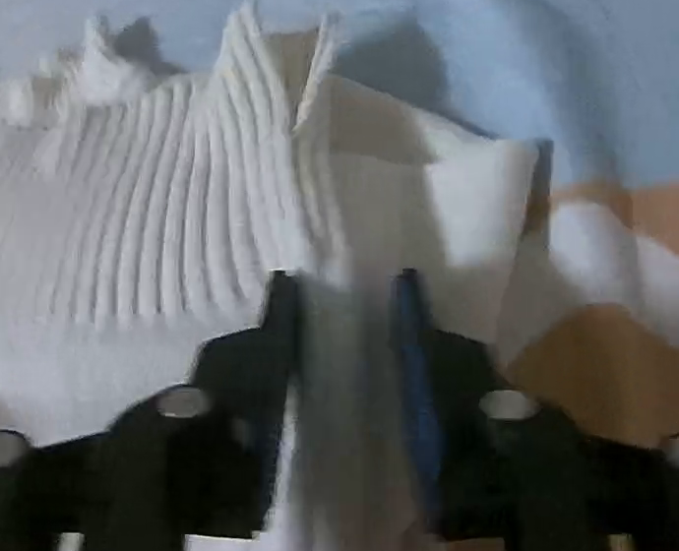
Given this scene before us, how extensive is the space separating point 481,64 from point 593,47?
0.116 ft

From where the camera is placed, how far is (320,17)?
205 millimetres

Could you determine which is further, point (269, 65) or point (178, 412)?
point (269, 65)

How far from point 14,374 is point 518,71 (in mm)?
170

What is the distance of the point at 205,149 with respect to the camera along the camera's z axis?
0.171 meters

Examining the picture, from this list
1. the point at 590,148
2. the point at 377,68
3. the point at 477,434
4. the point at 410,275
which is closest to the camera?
the point at 477,434

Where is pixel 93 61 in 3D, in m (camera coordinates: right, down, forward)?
(-0.100, -0.082, 0.219)

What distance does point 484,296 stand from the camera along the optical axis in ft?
0.443

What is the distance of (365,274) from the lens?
0.133 metres

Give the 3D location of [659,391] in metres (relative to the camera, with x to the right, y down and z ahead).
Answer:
(0.070, 0.029, 0.121)

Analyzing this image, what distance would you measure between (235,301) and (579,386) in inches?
3.18

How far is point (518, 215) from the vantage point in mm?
141

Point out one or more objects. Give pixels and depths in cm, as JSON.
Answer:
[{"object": "sweater", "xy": [24, 298], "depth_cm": 16.6}]

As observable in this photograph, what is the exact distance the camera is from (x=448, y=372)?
93 millimetres

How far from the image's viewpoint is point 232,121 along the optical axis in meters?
0.166

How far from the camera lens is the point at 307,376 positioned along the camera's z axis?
120mm

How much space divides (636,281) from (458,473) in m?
0.080

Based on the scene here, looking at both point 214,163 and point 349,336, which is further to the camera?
point 214,163
